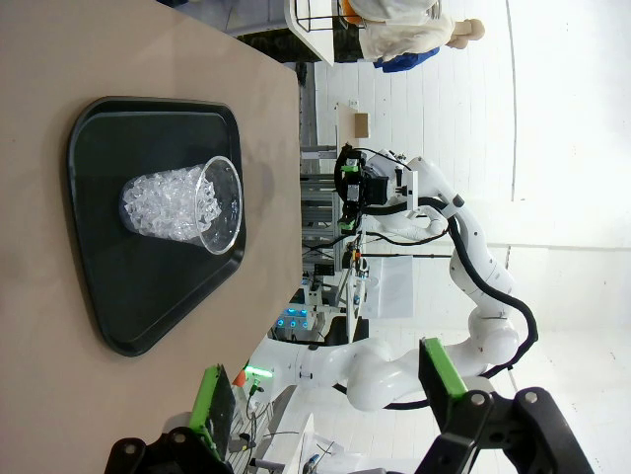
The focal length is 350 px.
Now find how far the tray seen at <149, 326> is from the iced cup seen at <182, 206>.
0.182 meters
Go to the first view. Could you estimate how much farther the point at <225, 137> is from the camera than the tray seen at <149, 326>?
0.123 meters
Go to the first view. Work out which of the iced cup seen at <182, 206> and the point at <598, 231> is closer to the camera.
The iced cup seen at <182, 206>
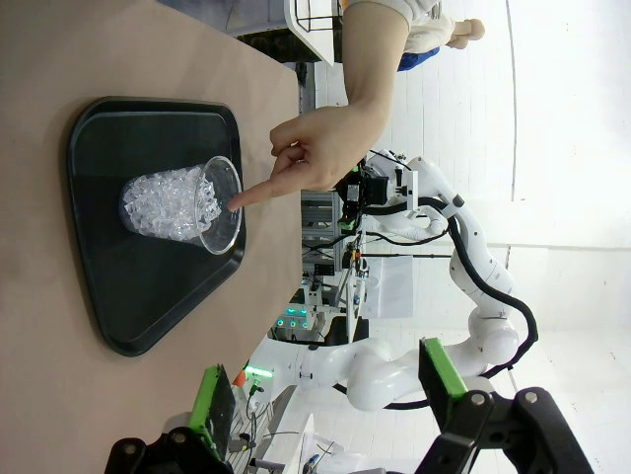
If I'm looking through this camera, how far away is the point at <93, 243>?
0.291 meters
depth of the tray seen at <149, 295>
0.385 meters
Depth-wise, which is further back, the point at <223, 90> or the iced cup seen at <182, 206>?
The point at <223, 90>
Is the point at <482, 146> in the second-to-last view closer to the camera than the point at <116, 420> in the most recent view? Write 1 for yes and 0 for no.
0
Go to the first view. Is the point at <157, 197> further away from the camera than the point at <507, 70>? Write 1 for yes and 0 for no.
0
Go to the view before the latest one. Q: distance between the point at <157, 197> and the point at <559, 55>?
3.917 meters
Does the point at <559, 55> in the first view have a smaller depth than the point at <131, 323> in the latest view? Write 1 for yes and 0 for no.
0
